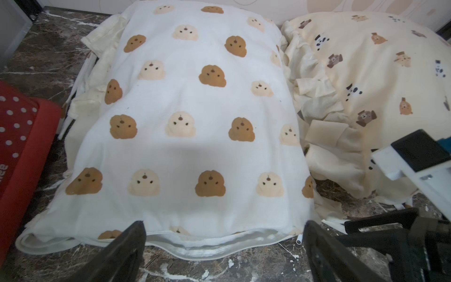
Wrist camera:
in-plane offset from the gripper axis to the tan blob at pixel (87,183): 0.175 m left, then 0.049 m down
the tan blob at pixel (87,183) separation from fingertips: 0.205 m
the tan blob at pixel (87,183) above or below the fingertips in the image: above
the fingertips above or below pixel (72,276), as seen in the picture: above
